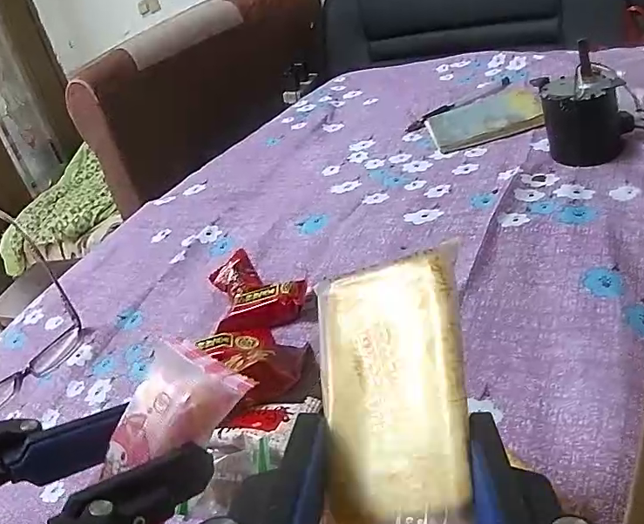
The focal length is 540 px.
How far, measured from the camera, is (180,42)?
57.23 inches

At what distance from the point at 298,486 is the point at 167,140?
1.499m

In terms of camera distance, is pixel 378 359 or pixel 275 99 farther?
pixel 275 99

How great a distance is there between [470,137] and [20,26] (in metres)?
3.385

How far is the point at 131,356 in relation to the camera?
1.154 ft

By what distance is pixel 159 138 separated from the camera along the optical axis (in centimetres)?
144.7

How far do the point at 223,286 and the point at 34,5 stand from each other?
348.3 cm

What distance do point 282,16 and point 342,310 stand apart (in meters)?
1.783

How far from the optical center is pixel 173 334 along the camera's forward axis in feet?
1.159

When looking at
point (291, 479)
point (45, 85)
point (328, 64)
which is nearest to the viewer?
point (291, 479)

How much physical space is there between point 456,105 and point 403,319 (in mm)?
442

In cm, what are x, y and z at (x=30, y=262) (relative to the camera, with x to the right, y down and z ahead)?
(-131.8, -1.0, 215.2)

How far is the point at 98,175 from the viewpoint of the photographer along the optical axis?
91.54 inches

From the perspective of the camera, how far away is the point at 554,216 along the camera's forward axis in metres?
0.299

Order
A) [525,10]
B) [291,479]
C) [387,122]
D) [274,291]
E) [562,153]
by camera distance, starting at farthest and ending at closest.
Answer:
[525,10], [387,122], [562,153], [274,291], [291,479]

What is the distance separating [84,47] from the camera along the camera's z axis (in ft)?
9.383

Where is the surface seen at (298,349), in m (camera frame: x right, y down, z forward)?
(-0.013, 0.045, 0.275)

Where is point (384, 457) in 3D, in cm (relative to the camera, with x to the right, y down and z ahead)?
(1.3, 4.2, 11.0)

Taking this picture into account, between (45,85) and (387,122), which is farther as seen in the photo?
(45,85)

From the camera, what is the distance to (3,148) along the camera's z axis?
2.799 m

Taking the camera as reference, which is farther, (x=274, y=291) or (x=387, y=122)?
(x=387, y=122)

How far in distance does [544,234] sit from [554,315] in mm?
67

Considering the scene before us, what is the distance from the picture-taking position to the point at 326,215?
1.335ft
